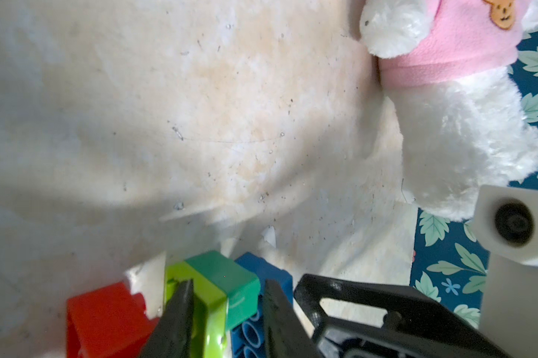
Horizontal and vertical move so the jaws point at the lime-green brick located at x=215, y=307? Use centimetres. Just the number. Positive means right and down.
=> [-0.6, 0.1]
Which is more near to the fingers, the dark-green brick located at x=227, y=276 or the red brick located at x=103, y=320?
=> dark-green brick
